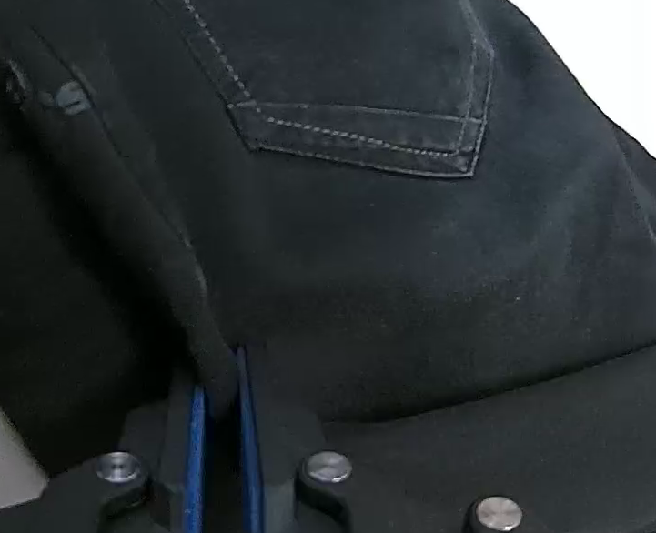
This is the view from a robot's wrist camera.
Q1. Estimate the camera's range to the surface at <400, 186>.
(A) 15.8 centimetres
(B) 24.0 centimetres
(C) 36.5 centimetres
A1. A

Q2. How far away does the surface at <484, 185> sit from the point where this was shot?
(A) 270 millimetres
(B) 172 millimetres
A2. B

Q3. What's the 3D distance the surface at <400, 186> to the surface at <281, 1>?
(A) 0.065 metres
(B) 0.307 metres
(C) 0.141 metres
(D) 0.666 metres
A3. A

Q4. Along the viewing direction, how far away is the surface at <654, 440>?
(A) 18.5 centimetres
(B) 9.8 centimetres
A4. A

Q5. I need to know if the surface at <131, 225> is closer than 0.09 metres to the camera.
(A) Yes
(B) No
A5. B

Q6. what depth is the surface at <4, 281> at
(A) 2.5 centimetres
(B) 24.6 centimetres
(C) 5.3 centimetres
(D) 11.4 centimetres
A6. D

